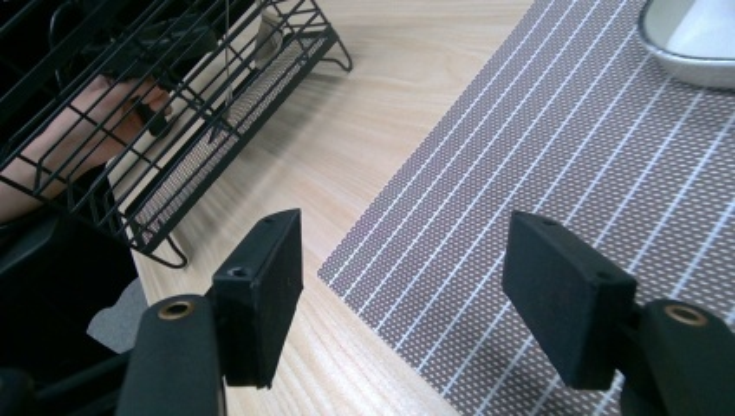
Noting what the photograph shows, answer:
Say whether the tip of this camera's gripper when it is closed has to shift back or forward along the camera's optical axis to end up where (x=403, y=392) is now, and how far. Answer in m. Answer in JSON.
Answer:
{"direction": "forward", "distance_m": 0.026}

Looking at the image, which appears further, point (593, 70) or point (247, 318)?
point (593, 70)

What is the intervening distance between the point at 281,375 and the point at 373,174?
113 mm

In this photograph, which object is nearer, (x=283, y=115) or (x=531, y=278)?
(x=531, y=278)

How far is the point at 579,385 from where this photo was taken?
7.1 cm

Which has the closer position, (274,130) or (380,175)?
(380,175)

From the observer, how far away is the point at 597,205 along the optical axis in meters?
0.137

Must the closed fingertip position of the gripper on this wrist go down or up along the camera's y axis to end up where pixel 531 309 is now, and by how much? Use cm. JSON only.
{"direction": "down", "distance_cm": 1.7}

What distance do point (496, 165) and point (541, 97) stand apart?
4.1cm

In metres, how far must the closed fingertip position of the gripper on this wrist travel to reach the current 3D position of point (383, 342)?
0.063

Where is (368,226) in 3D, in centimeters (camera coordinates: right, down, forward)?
(0.1, 0.9, 19.3)

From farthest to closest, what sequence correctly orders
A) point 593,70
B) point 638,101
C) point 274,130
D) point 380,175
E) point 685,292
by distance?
point 274,130 > point 380,175 > point 593,70 > point 638,101 > point 685,292

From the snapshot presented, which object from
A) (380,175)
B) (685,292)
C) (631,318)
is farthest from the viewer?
(380,175)

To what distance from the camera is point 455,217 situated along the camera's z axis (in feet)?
0.551

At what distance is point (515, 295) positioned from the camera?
0.315 ft

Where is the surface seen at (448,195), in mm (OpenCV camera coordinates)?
(38, -6, 177)

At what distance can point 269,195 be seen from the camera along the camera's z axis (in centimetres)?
25.9

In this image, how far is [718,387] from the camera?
1.90 inches

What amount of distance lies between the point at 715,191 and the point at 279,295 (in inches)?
5.43

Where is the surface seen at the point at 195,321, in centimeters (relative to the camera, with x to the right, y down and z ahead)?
(-2.9, 1.9, 6.3)

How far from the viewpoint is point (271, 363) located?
0.076m

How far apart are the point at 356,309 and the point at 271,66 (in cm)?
22.7

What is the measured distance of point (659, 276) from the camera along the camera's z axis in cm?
11.5

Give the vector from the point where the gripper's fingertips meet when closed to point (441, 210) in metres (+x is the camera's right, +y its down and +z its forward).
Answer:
(0.025, -0.005, 0.061)

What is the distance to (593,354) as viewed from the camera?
0.226ft

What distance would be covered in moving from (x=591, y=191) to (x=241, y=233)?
20.1 cm

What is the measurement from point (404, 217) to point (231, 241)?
0.131m
